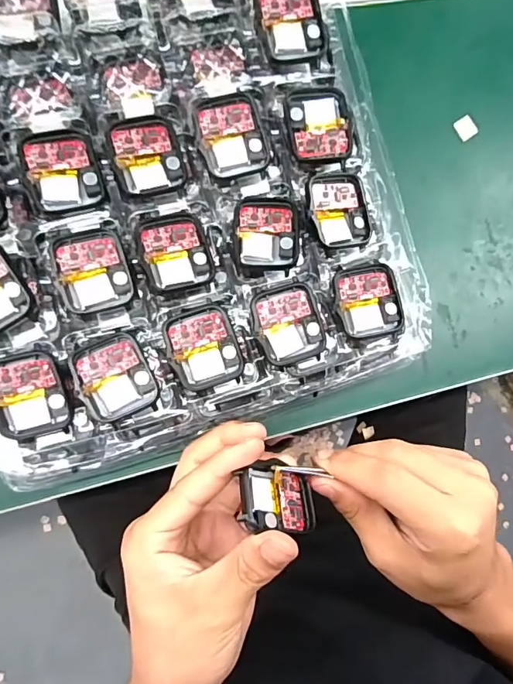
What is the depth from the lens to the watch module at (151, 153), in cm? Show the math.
Edge pixels: (135, 120), (154, 195)
Physical size across the view ≈ 4.4 cm
Size in the image = √((154 − 135)² + (195 − 120)²) = 77 px
Focal length ≈ 450 px
Depth = focal length × physical size ÷ size in the image = 450 × 4.4 ÷ 77 = 25.7 cm
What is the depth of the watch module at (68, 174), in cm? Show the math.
Edge pixels: (48, 133), (70, 214)
Physical size across the view ≈ 4.5 cm
Size in the image = √((70 − 48)² + (214 − 133)²) = 84 px
Depth = focal length × physical size ÷ size in the image = 450 × 4.5 ÷ 84 = 24.1 cm
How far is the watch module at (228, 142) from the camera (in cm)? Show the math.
Edge pixels: (217, 99), (242, 176)
Physical size across the view ≈ 4.7 cm
Size in the image = √((242 − 217)² + (176 − 99)²) = 81 px
Depth = focal length × physical size ÷ size in the image = 450 × 4.7 ÷ 81 = 26.1 cm
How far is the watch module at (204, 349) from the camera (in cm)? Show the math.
Edge pixels: (185, 313), (212, 387)
Physical size across the view ≈ 4.4 cm
Size in the image = √((212 − 185)² + (387 − 313)²) = 79 px
Depth = focal length × physical size ÷ size in the image = 450 × 4.4 ÷ 79 = 25.1 cm
